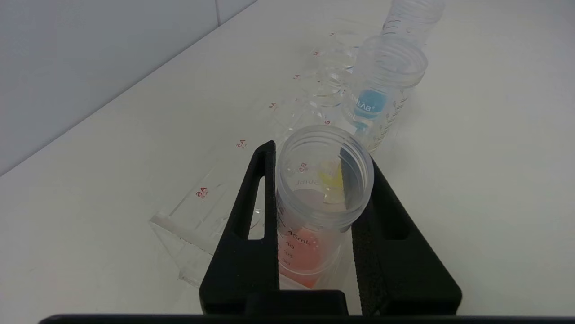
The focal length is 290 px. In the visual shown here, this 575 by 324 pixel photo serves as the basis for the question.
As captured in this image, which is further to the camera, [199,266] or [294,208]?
[199,266]

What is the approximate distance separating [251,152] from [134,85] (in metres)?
0.16

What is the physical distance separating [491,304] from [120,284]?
0.766 feet

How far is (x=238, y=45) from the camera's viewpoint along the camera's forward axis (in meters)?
0.37

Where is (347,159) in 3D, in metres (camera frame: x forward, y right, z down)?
(0.108, 0.023, 0.000)

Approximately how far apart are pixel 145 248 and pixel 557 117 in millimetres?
416

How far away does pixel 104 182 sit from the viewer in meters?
0.23

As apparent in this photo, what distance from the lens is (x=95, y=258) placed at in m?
0.19

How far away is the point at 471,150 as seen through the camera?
269 mm

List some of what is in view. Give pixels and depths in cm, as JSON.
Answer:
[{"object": "rack", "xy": [202, 211], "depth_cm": 21.3}, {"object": "red tube", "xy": [302, 254], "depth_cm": 11.2}]

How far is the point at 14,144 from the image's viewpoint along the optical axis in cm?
22.9

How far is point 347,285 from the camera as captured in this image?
0.18 meters

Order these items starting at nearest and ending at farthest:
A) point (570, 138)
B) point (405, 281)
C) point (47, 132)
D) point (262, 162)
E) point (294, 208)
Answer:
point (405, 281)
point (294, 208)
point (262, 162)
point (47, 132)
point (570, 138)

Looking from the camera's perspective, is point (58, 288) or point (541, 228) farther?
point (541, 228)

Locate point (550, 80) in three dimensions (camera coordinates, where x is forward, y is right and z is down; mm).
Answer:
(354, 327, -98)

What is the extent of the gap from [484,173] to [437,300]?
9.28 inches

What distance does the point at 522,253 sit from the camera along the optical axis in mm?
204

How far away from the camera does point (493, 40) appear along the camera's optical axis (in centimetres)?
42.0
